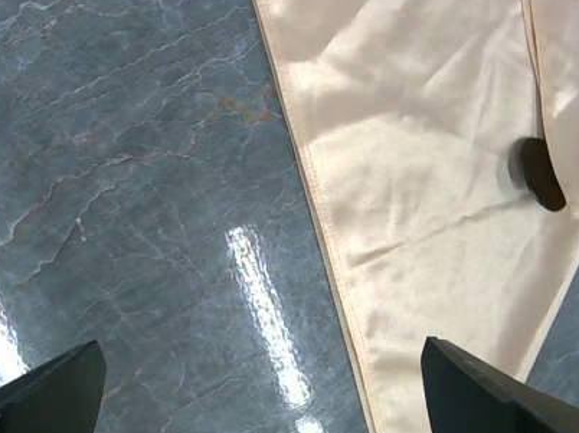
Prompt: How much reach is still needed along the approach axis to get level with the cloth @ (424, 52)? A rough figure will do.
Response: roughly 25 centimeters

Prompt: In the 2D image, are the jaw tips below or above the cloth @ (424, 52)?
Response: below

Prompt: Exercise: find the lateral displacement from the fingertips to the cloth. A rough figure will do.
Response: 10 centimeters right

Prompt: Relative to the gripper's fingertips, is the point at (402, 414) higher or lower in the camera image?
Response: lower

